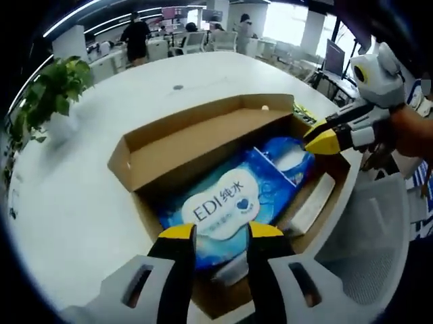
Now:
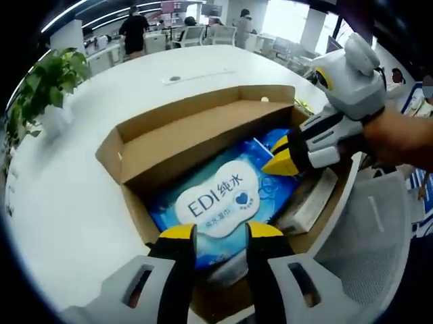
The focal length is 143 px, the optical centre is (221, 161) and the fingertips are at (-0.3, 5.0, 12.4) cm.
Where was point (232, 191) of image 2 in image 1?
[234, 197]
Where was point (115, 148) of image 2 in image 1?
[124, 157]
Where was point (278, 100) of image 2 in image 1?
[278, 109]
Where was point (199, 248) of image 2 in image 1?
[202, 249]
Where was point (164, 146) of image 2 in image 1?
[170, 156]
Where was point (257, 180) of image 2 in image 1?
[257, 187]
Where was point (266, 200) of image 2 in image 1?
[266, 205]
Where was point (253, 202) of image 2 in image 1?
[253, 207]
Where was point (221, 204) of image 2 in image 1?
[223, 209]
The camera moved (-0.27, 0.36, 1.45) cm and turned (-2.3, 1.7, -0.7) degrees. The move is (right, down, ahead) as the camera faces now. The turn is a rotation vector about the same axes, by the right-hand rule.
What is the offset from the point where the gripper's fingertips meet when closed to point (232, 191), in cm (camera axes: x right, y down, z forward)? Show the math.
Same point in image 1: (234, 197)
Lens distortion: small
With the camera's turn undone = (234, 197) rotated by (2.3, -1.7, 0.7) degrees = (229, 191)
Disparity in x = 229 - 232 = -3 px, too small to triangulate
Depth ≈ 17.0 cm
Right of the camera ≈ 1.4 cm
Down from the camera ≈ 3.7 cm
Offset = (right, down, depth) - fingertips = (1.4, 3.7, 17.0) - (-0.3, 5.0, 12.4) = (1.7, -1.3, 4.6) cm
Between the fingers? no
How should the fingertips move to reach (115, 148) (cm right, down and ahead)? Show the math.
Same point in image 1: (124, 157)
Lens distortion: too large to triangulate
Depth ≈ 15.3 cm
Right of the camera ≈ -14.3 cm
Down from the camera ≈ -1.8 cm
Offset = (right, down, depth) - fingertips = (-14.3, -1.8, 15.3) - (-0.3, 5.0, 12.4) = (-14.0, -6.8, 2.9) cm
Between the fingers? no
